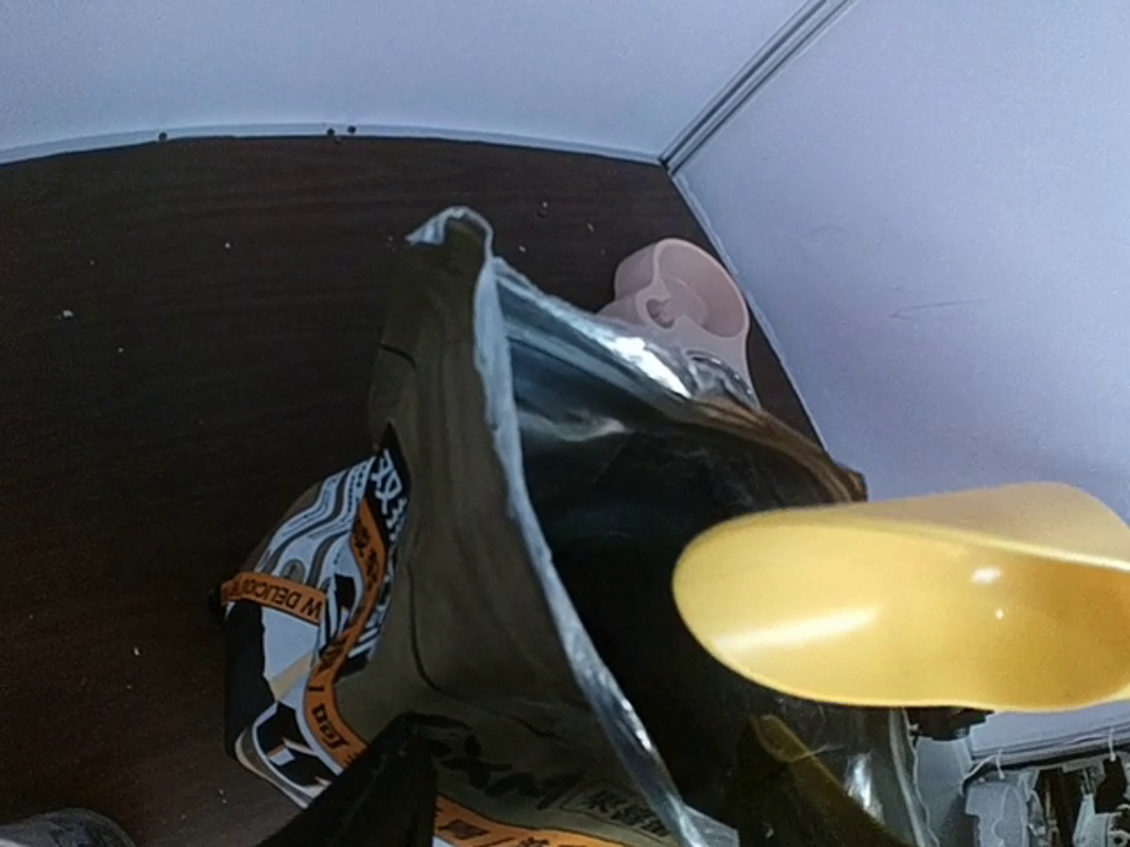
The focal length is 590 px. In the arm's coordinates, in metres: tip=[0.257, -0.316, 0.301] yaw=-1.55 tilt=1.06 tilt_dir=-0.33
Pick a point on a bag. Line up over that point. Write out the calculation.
Bag: at (468, 583)
Spot straight below the gripper: (583, 749)
Error right in the image ≈ -0.029 m
Error up in the image ≈ 0.023 m
Image right, in the arm's axes = (cos(yaw), sin(yaw)) = (cos(-1.55), sin(-1.55)) = (0.021, -1.000)
Image up, in the arm's axes = (-sin(yaw), cos(yaw)) = (1.000, 0.021)
Move = error right * image right + error up * image up = -0.029 * (0.021, -1.000) + 0.023 * (1.000, 0.021) = (0.022, 0.029) m
New position = tip + move = (0.257, -0.316) + (0.022, 0.029) = (0.279, -0.287) m
Distance to move = sqrt(0.022^2 + 0.029^2) = 0.036 m
Lined up already (within 0.02 m)? 0.036 >= 0.02, so no
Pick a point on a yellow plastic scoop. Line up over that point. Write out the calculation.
Yellow plastic scoop: at (982, 599)
Spot straight below the gripper: (583, 749)
Error right in the image ≈ 0.052 m
Error up in the image ≈ 0.020 m
Image right, in the arm's axes = (cos(yaw), sin(yaw)) = (cos(-1.55), sin(-1.55)) = (0.021, -1.000)
Image up, in the arm's axes = (-sin(yaw), cos(yaw)) = (1.000, 0.021)
Move = error right * image right + error up * image up = 0.052 * (0.021, -1.000) + 0.020 * (1.000, 0.021) = (0.021, -0.052) m
New position = tip + move = (0.257, -0.316) + (0.021, -0.052) = (0.278, -0.368) m
Distance to move = sqrt(0.021^2 + (-0.052)^2) = 0.056 m
Lined up already (within 0.02 m)? 0.056 >= 0.02, so no
